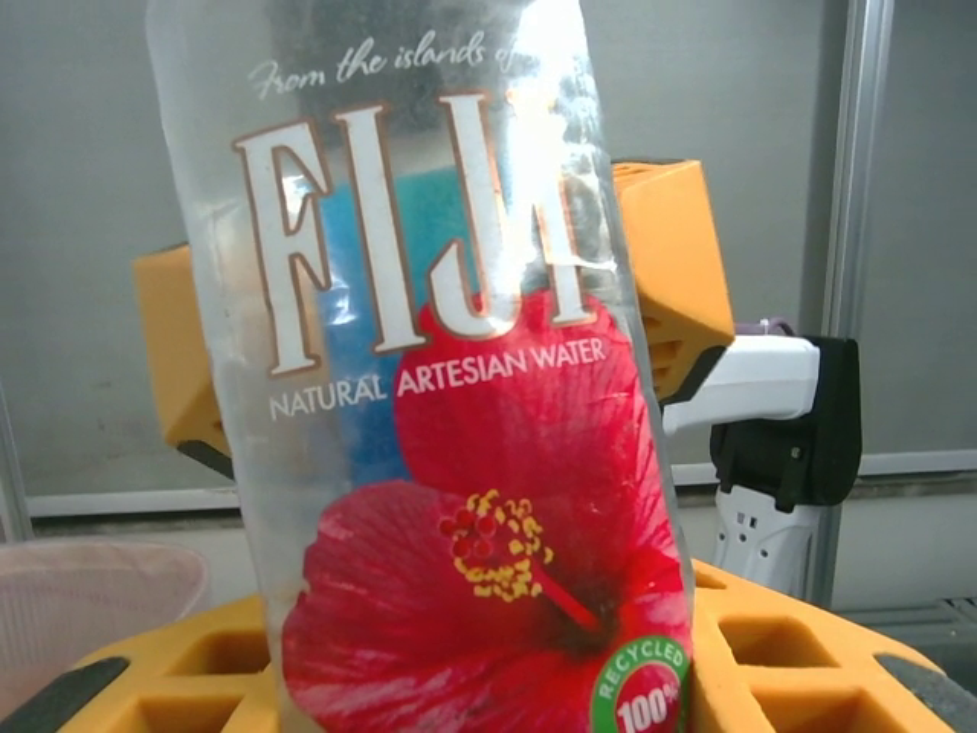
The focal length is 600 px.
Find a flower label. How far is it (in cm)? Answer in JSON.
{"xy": [419, 309], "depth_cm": 6.0}
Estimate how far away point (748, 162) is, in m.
0.73
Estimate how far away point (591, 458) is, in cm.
6.1
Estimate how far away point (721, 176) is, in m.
0.73
